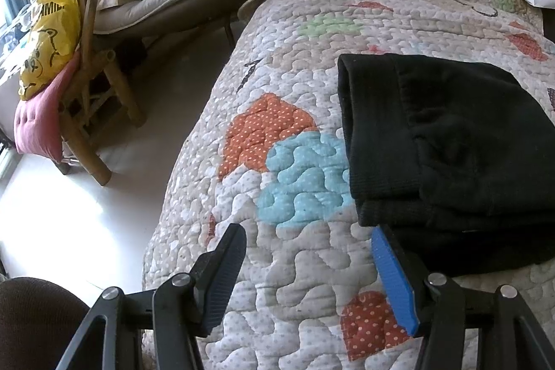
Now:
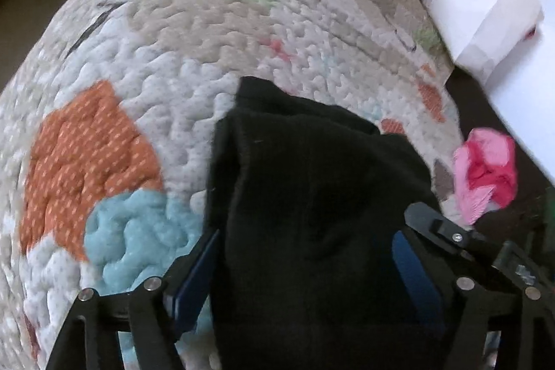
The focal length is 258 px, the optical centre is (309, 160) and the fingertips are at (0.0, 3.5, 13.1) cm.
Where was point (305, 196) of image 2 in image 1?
[397, 85]
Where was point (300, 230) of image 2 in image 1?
[401, 106]
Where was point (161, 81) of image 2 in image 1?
[303, 83]
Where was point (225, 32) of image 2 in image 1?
[334, 52]
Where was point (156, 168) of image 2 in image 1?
[311, 120]
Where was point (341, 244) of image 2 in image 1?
[436, 115]
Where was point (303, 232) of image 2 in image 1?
[403, 106]
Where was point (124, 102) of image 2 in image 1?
[283, 97]
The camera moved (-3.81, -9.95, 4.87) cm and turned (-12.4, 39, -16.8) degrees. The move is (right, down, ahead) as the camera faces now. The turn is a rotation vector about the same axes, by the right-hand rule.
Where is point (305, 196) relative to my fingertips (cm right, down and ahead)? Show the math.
Match in image 1: (397, 85)
Lens distortion: small
Corrected for the turn = (397, 85) rotated by (12.4, -39, 16.8) degrees = (245, 25)
Disparity in y = 25 − 196 = -171 px
Pixels from centre = 25 − 160 = -135 px
Depth = (focal length × move down − pixels from centre × move ahead) ÷ disparity = (258 × (-9.95) − (-135) × 4.87) ÷ (-171) = (-2567.1 − (-657.45)) ÷ (-171) = -1909.65 ÷ (-171) = 11.2 cm
Right of the camera = (x − centre x) × depth ÷ focal length = (305 − 309) × 11.2 ÷ 258 = -0.2 cm
Down from the camera = (y − centre y) × depth ÷ focal length = (196 − 160) × 11.2 ÷ 258 = 1.6 cm
From the fingertips = (right, down, depth) − fingertips = (-0.2, 1.6, 11.2) − (0.0, 3.5, 13.1) = (-0.2, -1.9, -1.9) cm
If I closed now, would that point be between the fingertips? no
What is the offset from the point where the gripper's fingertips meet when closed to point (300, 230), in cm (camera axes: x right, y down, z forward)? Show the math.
Match in image 1: (401, 106)
Lens distortion: small
Corrected for the turn = (401, 106) rotated by (12.4, -39, 16.8) degrees = (242, 49)
Disparity in y = 49 − 230 = -181 px
Pixels from centre = 49 − 160 = -111 px
Depth = (focal length × move down − pixels from centre × move ahead) ÷ disparity = (258 × (-9.95) − (-111) × 4.87) ÷ (-181) = (-2567.1 − (-540.57)) ÷ (-181) = -2026.53 ÷ (-181) = 11.2 cm
Right of the camera = (x − centre x) × depth ÷ focal length = (300 − 309) × 11.2 ÷ 258 = -0.4 cm
Down from the camera = (y − centre y) × depth ÷ focal length = (230 − 160) × 11.2 ÷ 258 = 3.0 cm
From the fingertips = (right, down, depth) − fingertips = (-0.4, 3.0, 11.2) − (0.0, 3.5, 13.1) = (-0.4, -0.5, -1.9) cm
If I closed now, would that point be between the fingertips? yes
